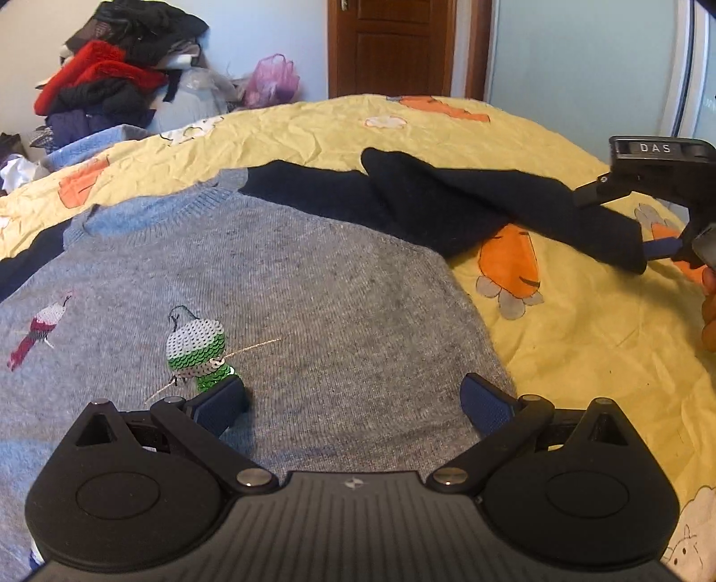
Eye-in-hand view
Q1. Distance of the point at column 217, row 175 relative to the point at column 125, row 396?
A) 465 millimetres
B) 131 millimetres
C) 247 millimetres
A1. C)

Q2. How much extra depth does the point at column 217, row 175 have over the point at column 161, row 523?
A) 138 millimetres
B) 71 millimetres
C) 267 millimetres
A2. C)

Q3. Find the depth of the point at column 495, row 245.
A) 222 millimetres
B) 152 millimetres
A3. A)

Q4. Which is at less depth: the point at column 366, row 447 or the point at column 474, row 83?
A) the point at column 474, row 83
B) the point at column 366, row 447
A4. B)

